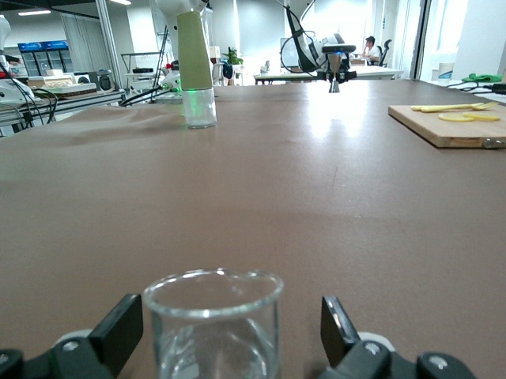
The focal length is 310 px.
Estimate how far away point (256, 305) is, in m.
0.171
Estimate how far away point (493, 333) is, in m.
0.156
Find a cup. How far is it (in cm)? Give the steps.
Position in the image: (215, 316)
Endpoints: (152, 323), (277, 323)
Size in the image = 277 − 152 = 125 px
Physical size ≈ 6.9 cm
Distance = focal length × physical size / size in the image = 310 × 6.9 / 125 = 17.1 cm
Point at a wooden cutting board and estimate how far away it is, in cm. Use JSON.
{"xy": [441, 133], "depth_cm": 46.8}
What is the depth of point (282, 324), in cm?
16.7
